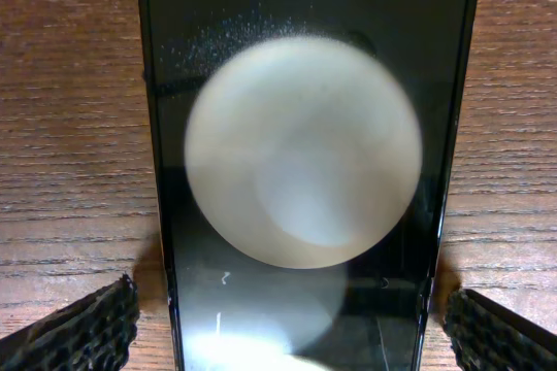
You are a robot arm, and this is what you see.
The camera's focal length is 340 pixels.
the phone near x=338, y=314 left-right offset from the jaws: 12 mm to the right
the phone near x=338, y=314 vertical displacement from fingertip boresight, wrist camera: 5 mm down
